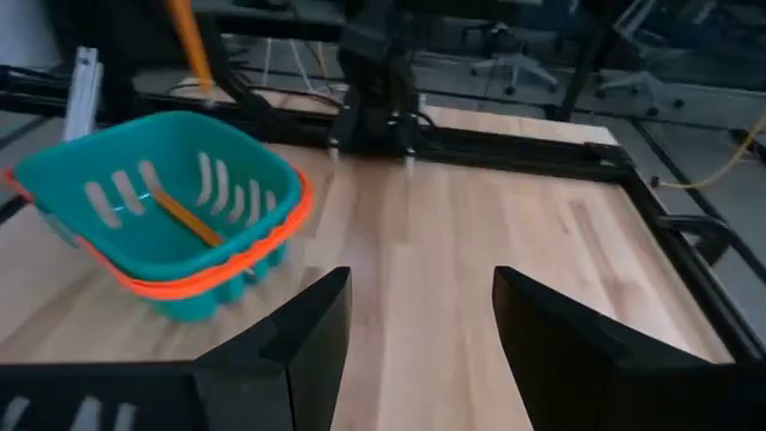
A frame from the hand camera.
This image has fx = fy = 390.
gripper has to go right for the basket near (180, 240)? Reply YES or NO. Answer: NO
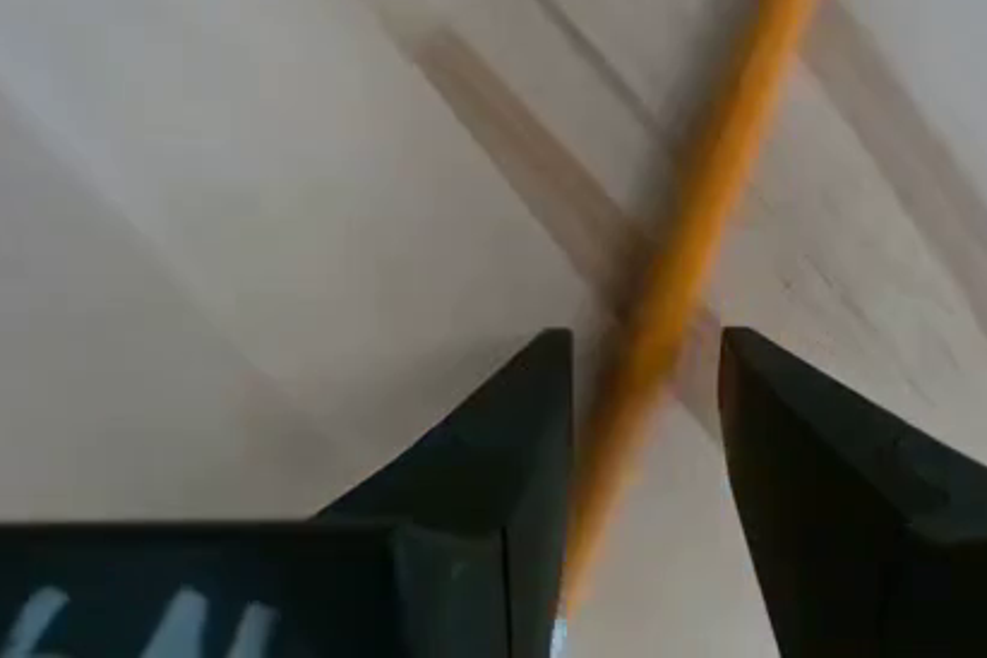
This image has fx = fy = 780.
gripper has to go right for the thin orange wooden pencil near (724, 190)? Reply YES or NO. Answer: YES
